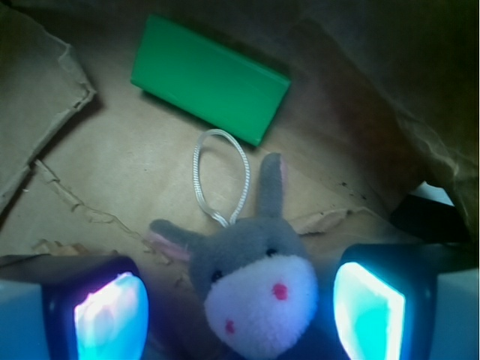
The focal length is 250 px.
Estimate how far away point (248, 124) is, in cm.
9.9
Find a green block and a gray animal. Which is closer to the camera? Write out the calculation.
Green block: at (212, 82), depth: about 9.6 cm
Gray animal: at (252, 274), depth: about 6.6 cm
Depths: 6.6 < 9.6
Answer: gray animal
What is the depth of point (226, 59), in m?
0.094
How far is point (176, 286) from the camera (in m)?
0.100
